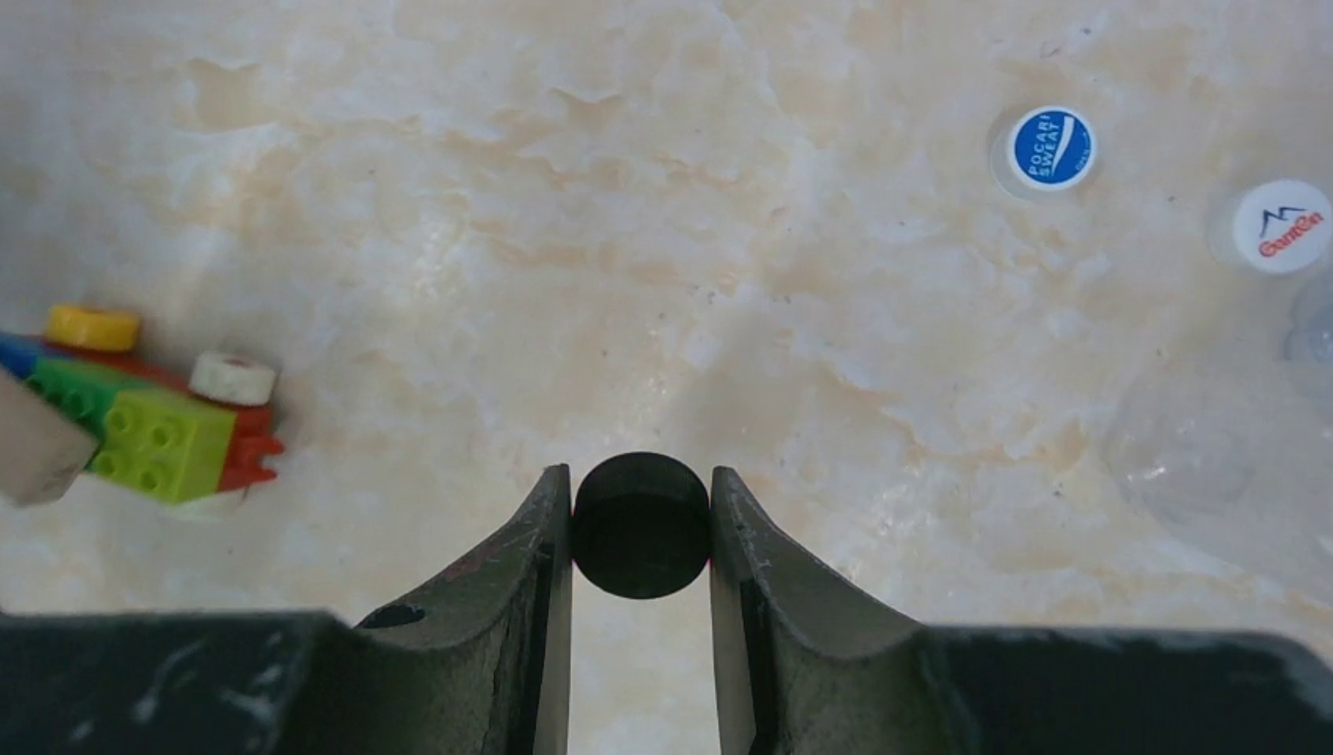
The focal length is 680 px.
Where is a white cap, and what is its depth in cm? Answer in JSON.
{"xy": [1270, 235], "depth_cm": 22.2}
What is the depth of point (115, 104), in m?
0.276
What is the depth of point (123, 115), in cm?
27.6
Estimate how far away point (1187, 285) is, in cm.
23.7
